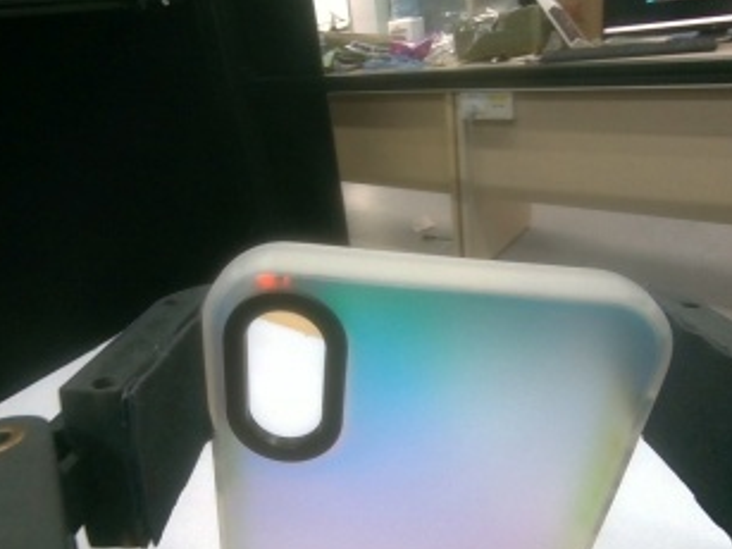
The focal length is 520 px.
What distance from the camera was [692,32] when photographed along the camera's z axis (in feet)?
4.87

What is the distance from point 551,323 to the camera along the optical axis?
7.5cm

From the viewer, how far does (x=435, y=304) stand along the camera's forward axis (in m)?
0.07

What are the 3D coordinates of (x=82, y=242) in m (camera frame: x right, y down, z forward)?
(-0.655, -0.074, 1.204)

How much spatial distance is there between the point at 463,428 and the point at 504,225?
2052 millimetres

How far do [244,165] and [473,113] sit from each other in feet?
2.36

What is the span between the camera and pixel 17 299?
3.584 ft

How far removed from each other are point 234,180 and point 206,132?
0.515ft

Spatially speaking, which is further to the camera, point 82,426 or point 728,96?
point 728,96

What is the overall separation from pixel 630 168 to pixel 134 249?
1.35 metres

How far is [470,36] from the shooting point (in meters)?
1.61

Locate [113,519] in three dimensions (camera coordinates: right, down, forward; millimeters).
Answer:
(-36, 35, 73)

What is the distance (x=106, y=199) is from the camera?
1.24 metres

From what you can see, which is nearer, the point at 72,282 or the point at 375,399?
the point at 375,399

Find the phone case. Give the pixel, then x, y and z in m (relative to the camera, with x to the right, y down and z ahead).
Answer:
[442,409], at (0.012, 0.021, 0.081)

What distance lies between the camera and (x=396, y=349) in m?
0.08

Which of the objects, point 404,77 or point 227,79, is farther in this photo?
point 227,79

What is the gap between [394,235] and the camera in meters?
2.37
